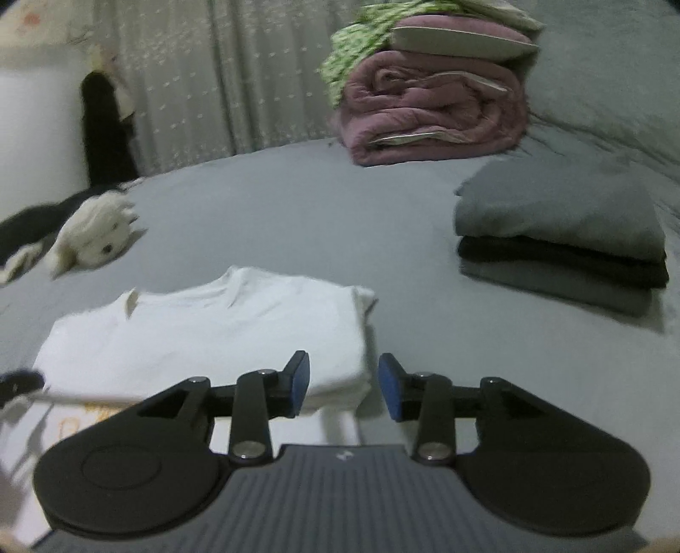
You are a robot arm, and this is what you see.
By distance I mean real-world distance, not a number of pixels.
distance from point (556, 63) to point (287, 274) is roughly 0.815 m
The camera sees point (287, 274) at a depth of 0.330 m.
The real-world distance between point (162, 246) and point (522, 84) is approximately 0.938 m.
